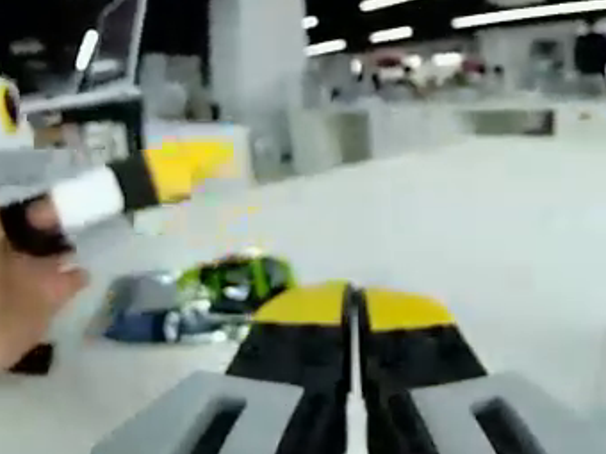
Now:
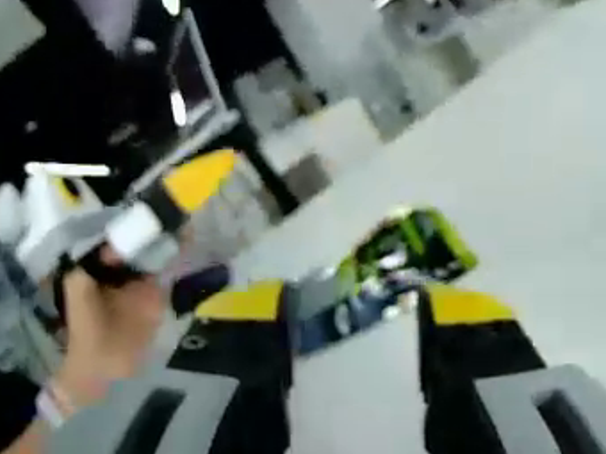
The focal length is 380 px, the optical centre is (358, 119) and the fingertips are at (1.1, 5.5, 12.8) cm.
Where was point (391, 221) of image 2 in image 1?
[241, 257]
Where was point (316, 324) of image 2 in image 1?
[143, 321]
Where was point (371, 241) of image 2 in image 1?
[218, 267]
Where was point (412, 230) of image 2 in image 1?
[260, 273]
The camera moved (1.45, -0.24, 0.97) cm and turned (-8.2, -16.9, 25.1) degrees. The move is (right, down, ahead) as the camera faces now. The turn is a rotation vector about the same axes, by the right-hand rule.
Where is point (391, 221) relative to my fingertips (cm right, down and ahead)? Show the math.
In image 1: (241, 257)
Lens distortion: too large to triangulate
Depth by eye ≈ 32.0 cm
Right of the camera ≈ 2.8 cm
Down from the camera ≈ 8.9 cm
From the fingertips = (right, down, depth) - fingertips = (2.8, 8.9, 32.0) - (1.1, 5.5, 12.8) = (1.7, 3.4, 19.2) cm
Between the fingers? no
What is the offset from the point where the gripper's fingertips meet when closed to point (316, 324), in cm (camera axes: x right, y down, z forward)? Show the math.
In image 1: (143, 321)
Lens distortion: too large to triangulate
Depth by eye ≈ 23.6 cm
Right of the camera ≈ -2.9 cm
Down from the camera ≈ 14.4 cm
From the fingertips = (right, down, depth) - fingertips = (-2.9, 14.4, 23.6) - (1.1, 5.5, 12.8) = (-4.0, 8.9, 10.8) cm
Between the fingers? no
